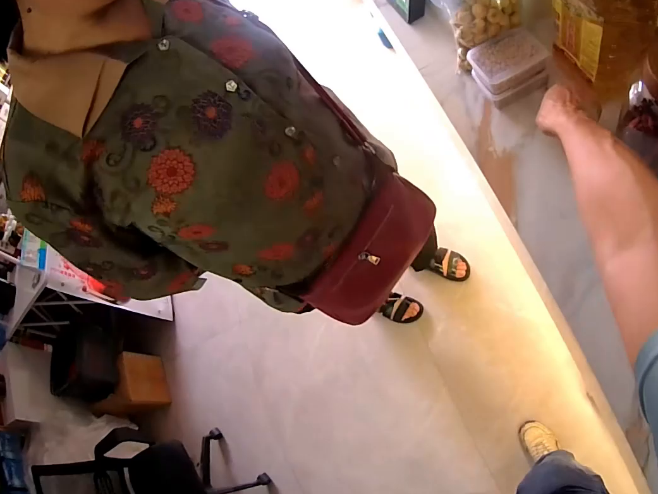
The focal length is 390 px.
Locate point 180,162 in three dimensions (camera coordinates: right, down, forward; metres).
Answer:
(-0.152, -0.078, 0.364)

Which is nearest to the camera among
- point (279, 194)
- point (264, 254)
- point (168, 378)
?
point (279, 194)

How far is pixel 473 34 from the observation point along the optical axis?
512 millimetres

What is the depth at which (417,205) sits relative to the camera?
0.631 m

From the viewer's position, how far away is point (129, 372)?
5.108 feet

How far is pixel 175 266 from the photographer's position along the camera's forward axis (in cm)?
54.8

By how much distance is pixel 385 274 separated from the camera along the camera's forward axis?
63.6 centimetres

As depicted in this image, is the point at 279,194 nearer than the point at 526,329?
Yes

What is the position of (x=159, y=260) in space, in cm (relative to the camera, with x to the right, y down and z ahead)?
(-23.1, 2.3, 49.3)

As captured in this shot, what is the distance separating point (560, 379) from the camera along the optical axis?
1080 millimetres

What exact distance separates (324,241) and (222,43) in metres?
0.299

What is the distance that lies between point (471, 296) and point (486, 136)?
812 mm

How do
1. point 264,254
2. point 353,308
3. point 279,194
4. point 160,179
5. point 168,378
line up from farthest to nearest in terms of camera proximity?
1. point 168,378
2. point 353,308
3. point 264,254
4. point 279,194
5. point 160,179

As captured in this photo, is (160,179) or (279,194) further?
(279,194)

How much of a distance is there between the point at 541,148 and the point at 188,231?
49.9 cm

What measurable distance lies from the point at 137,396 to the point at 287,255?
1431 mm

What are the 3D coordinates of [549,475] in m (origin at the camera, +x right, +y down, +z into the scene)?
(0.361, 0.436, 0.539)

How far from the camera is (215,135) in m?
0.371

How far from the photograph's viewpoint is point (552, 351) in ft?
3.667

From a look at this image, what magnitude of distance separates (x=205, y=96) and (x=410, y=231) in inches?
15.55

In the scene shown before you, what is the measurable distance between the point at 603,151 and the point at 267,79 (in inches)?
13.73

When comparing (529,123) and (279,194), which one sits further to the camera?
(529,123)

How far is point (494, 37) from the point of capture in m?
0.507
